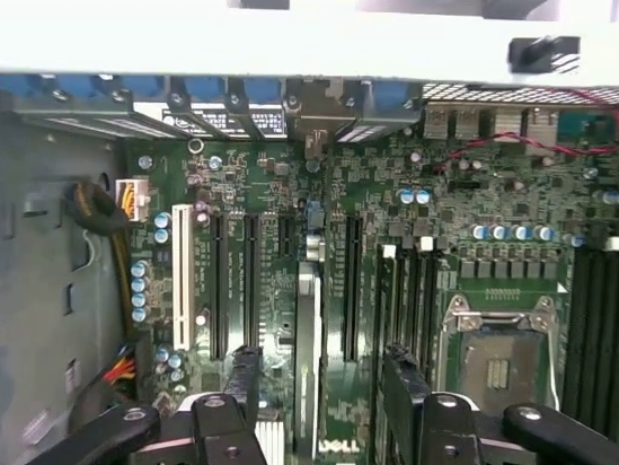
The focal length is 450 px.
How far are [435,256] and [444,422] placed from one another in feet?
0.580

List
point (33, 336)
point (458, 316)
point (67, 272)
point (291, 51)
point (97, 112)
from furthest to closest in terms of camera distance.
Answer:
point (458, 316), point (67, 272), point (33, 336), point (97, 112), point (291, 51)

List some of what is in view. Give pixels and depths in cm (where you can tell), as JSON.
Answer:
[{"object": "CPU socket", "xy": [498, 361], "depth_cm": 28.3}, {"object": "gpu", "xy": [308, 357]}]

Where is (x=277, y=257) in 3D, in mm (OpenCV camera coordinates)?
(-19, 15, 269)

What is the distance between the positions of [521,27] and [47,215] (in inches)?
7.51

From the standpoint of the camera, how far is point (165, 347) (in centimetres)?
26.9

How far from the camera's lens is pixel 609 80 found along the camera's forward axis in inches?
4.65

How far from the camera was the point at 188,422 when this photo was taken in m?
0.096

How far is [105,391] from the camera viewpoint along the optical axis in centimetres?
22.3

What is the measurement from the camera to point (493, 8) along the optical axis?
0.266m

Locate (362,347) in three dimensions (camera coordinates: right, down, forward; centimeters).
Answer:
(3.3, 7.1, 27.9)

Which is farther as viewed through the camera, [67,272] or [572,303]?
[572,303]

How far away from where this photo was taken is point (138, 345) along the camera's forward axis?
25.3 cm

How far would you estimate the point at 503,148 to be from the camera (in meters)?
0.268

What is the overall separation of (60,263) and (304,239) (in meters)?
0.132

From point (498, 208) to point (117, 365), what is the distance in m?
0.239

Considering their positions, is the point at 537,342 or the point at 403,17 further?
the point at 537,342

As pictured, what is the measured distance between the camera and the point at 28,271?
17.7 centimetres
